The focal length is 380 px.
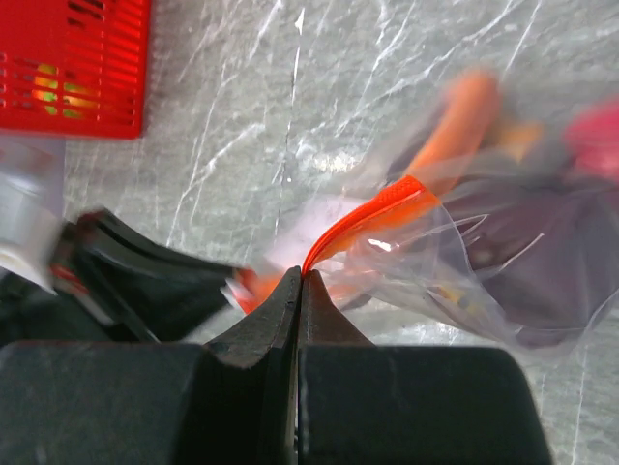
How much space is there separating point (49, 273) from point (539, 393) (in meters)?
0.335

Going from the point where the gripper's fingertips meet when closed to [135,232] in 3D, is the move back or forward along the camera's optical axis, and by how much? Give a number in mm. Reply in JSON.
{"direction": "forward", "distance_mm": 109}

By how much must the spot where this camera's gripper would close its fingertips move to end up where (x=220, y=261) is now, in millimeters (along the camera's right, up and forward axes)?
(-111, -18, 309)

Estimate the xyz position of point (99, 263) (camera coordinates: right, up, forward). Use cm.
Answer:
(-13.3, -2.0, 23.0)

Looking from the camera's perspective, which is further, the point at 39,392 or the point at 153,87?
the point at 153,87

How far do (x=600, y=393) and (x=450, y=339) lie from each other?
0.102 metres

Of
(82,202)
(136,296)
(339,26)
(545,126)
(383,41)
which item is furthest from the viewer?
(82,202)

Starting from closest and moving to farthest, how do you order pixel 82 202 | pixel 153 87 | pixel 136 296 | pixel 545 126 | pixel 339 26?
1. pixel 136 296
2. pixel 545 126
3. pixel 339 26
4. pixel 153 87
5. pixel 82 202

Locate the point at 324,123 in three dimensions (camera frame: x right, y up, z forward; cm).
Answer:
(0.8, 10.5, 37.4)

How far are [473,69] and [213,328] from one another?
38.9 centimetres

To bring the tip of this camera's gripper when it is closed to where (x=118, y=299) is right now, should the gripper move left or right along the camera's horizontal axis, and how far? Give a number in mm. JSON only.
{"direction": "left", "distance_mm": 119}

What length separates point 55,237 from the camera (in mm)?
219

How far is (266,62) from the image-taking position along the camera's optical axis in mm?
414

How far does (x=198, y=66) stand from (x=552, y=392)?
0.496m

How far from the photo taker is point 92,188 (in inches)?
24.57

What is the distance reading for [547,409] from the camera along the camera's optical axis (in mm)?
272

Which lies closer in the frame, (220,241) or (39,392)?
(39,392)

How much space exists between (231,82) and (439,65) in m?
0.243

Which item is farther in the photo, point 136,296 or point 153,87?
point 153,87

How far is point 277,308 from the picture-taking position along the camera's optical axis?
10.1cm

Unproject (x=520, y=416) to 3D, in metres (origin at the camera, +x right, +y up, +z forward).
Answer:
(0.016, -0.015, 0.030)

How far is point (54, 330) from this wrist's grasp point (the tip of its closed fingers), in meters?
0.180

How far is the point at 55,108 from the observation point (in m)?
0.442

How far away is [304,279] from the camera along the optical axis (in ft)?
0.431

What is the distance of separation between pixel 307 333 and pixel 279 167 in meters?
0.336

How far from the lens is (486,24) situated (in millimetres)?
291

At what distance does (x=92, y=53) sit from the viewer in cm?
46.2
